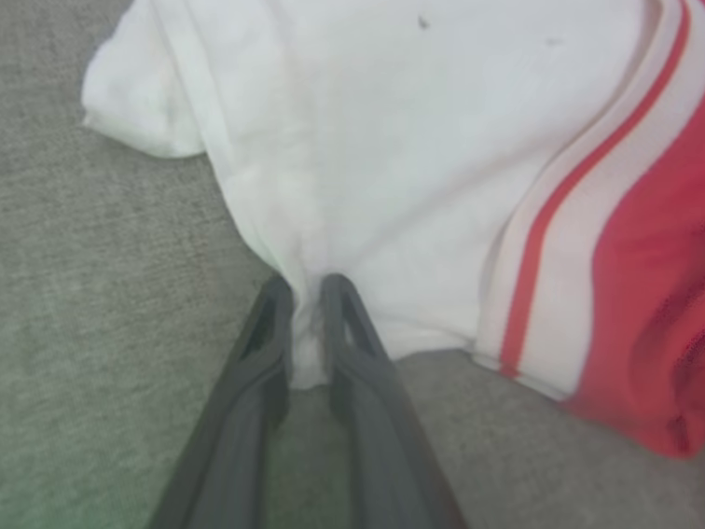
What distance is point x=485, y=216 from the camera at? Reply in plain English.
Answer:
Point x=485, y=216 sits about 10.3 centimetres away.
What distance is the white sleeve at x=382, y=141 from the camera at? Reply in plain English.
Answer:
The white sleeve at x=382, y=141 sits about 9.9 centimetres away.
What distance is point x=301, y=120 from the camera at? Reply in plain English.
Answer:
Point x=301, y=120 sits about 9.7 centimetres away.
